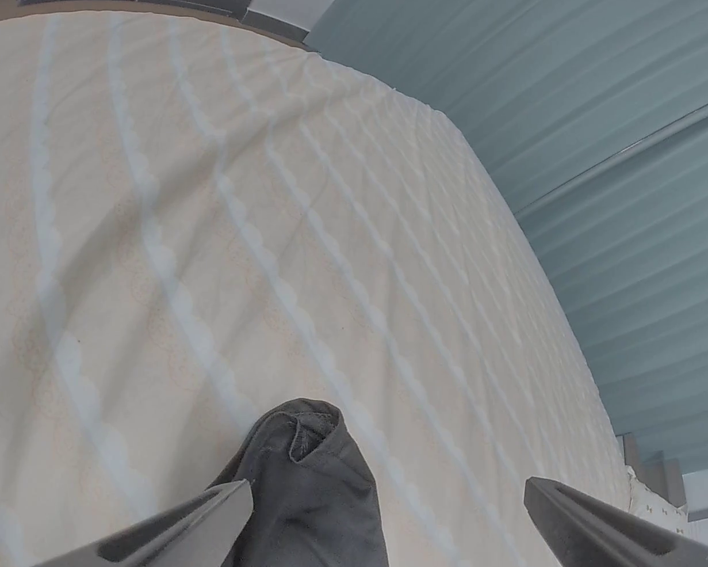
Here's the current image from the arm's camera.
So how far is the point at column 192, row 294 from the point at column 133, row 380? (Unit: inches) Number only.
2.6

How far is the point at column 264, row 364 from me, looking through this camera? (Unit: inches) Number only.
7.7

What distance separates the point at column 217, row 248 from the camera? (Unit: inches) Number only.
8.6

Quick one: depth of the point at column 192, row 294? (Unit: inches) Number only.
7.4

